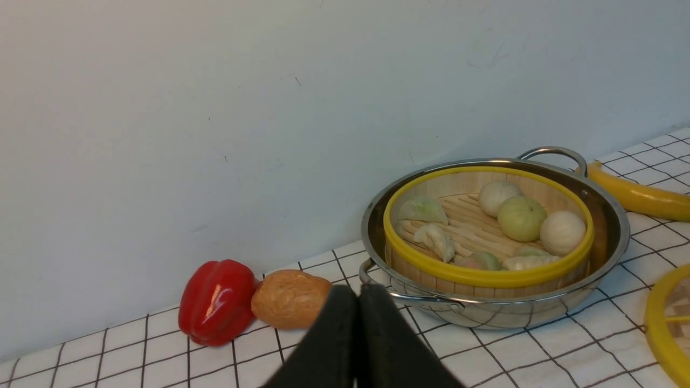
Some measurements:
### Ignore everything else; how wide is the shiny steel pot? A rough figure will do.
About 27 centimeters

### For my lab report, what is the width of the red bell pepper? A rough figure will do.
About 8 centimeters

### How far away from the viewer does the shiny steel pot sit? A rough figure will do.
About 46 centimeters

### distance from camera to the red bell pepper? A rough figure will do.
About 51 centimeters

